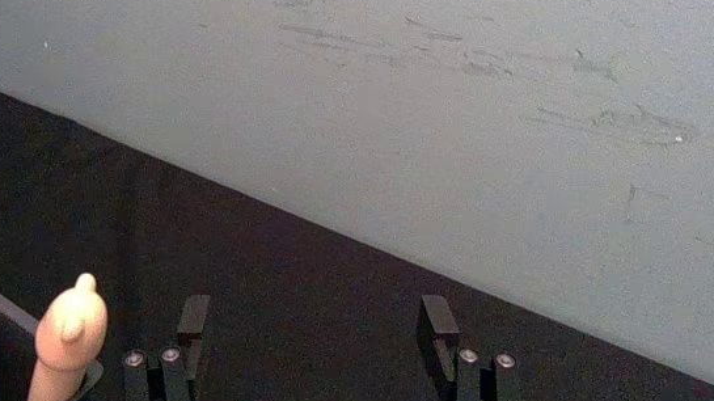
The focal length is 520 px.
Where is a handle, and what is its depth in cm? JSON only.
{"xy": [66, 354], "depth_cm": 13.0}
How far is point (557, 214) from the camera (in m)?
0.354
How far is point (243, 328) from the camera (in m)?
0.335
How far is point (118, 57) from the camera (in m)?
0.496
